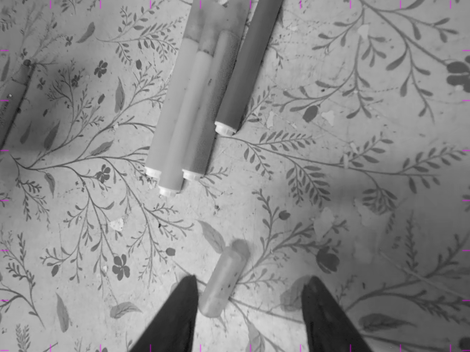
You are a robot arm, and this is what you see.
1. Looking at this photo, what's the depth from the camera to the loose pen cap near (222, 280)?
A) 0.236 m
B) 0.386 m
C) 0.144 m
C)
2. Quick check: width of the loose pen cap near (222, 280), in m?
0.016 m
